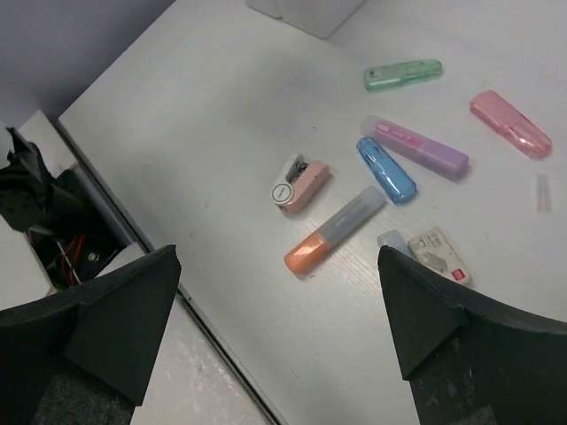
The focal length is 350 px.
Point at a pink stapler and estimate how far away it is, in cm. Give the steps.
Position in the image: (299, 181)
Edge pixels: (286, 210), (312, 161)
Apparent size = sqrt((312 - 286)^2 + (210 - 161)^2) = 55 px
Real size ≈ 5.9 cm
Depth = focal length * real size / apparent size = 350 * 5.9 / 55 = 37.5 cm
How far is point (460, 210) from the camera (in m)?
0.322
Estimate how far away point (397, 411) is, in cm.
27.8
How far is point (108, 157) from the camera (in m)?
0.527
